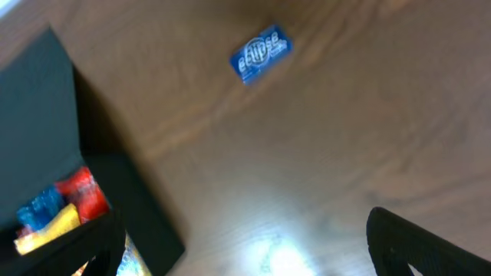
What's the range from the camera to the glossy blue packet located at <270, 46>?
(A) 19.6 cm
(B) 30.9 cm
(C) 48.7 cm
(D) 12.5 cm
B

What is the length of the glossy blue packet located at <270, 46> at its widest or tallest, whichever is longer?
(A) 24.8 cm
(B) 13.7 cm
(C) 7.5 cm
C

Planning a pinch grasp on the glossy blue packet located at <270, 46>: how wide is it?
(A) 6.8 cm
(B) 4.1 cm
B

